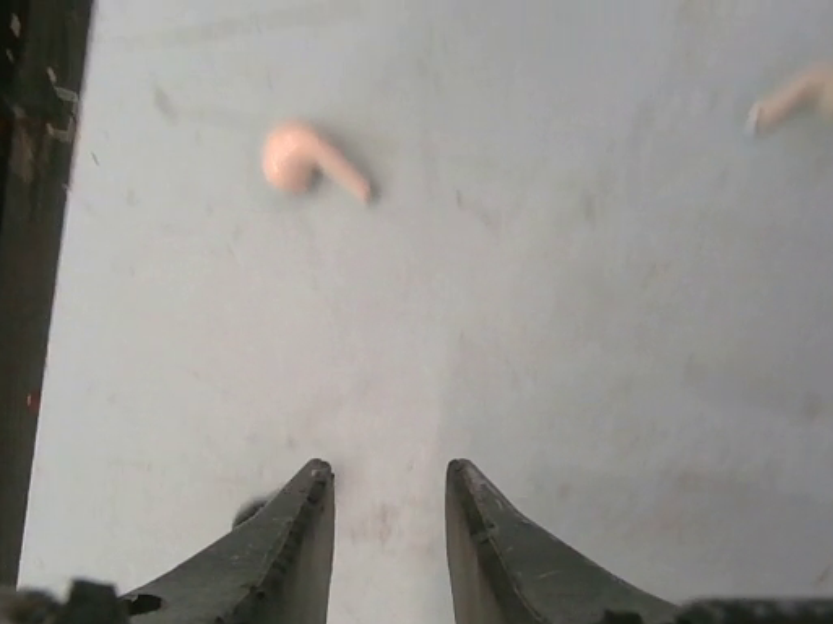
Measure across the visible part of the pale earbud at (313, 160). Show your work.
Physical size: about 2.6 cm
Edge pixels: (264, 153), (356, 166)
Apparent size = sqrt((356 - 264)^2 + (166 - 153)^2) = 93 px
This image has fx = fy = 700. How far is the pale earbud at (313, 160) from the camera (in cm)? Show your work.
Depth = focal length * physical size / apparent size = 700 * 2.6 / 93 = 19.6 cm
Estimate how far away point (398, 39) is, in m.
0.196
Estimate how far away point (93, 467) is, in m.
0.210
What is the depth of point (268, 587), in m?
0.082
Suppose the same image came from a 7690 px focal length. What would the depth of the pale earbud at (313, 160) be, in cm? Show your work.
Depth = focal length * physical size / apparent size = 7690 * 2.6 / 93 = 215.0 cm
